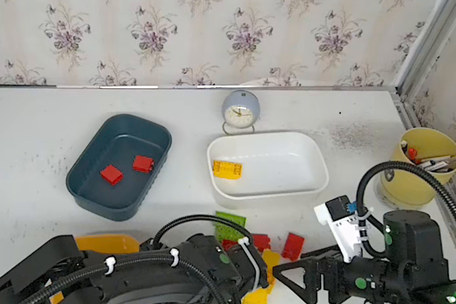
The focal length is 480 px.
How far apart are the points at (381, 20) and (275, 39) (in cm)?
25.3
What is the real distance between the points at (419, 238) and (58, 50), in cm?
91.3
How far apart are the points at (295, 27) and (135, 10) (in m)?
0.393
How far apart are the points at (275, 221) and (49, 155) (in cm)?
51.9
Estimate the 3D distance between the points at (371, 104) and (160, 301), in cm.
89.4
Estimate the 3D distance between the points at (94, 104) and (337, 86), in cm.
64.6
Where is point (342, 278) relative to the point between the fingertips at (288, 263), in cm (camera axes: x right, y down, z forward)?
5.4, -0.2, -8.9
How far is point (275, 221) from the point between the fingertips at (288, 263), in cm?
21.4
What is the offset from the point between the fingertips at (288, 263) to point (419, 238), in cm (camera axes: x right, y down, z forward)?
12.0, -7.6, -17.1
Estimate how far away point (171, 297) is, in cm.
58.3
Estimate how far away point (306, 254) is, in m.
0.798
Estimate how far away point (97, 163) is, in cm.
106.5
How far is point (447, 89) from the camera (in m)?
1.142
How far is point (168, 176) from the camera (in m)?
1.075
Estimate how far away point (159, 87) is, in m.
1.277
